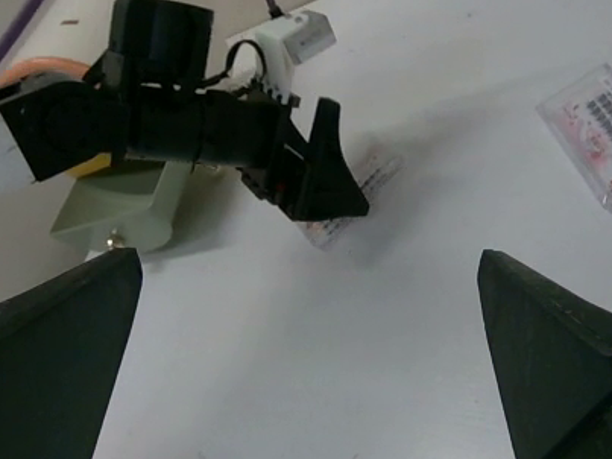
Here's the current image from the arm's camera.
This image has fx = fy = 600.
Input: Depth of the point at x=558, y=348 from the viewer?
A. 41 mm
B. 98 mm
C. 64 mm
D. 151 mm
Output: B.
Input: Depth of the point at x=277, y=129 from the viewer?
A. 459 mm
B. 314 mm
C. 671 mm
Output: A.
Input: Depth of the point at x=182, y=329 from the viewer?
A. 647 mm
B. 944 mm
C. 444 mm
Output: A.
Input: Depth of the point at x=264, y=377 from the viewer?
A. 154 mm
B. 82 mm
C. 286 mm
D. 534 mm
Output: D.
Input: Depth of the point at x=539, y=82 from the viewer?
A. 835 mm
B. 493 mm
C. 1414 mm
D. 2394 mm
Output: B.
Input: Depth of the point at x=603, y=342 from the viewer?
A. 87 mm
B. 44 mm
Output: A.
